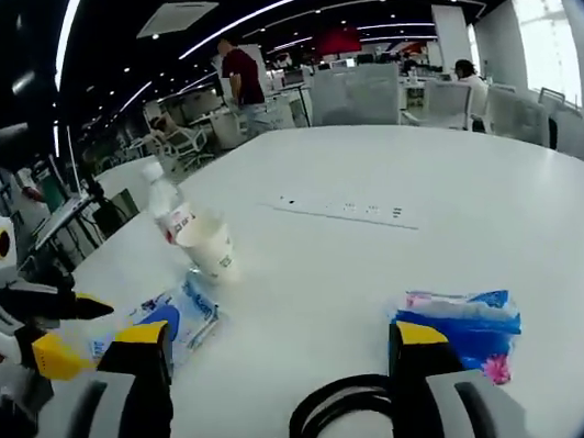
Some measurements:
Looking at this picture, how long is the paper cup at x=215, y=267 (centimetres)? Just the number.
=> 10.7
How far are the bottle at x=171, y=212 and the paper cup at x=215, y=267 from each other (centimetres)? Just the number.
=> 9.8
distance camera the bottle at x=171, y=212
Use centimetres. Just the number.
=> 30.0
